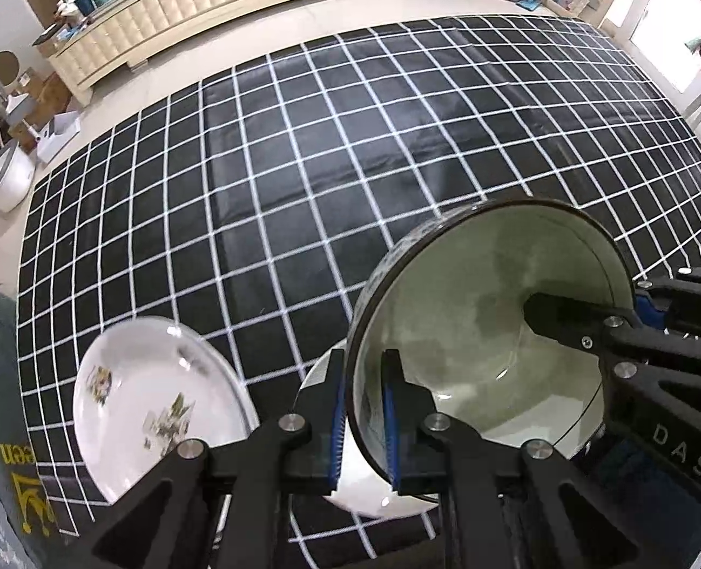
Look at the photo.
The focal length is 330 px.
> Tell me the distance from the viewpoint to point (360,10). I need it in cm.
105.0 cm
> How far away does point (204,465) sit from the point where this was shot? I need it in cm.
6.3 cm
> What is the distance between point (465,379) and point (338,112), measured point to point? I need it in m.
0.302 m
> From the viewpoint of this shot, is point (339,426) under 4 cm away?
no
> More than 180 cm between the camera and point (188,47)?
no
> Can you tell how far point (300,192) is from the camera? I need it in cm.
29.6 cm
